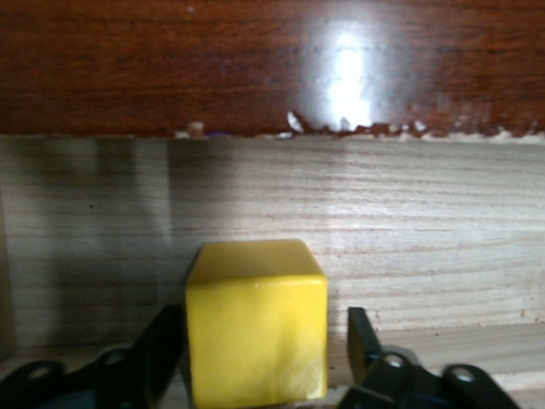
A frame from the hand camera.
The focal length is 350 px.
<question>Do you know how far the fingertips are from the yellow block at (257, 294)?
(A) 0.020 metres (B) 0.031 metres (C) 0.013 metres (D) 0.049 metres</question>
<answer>(D)</answer>
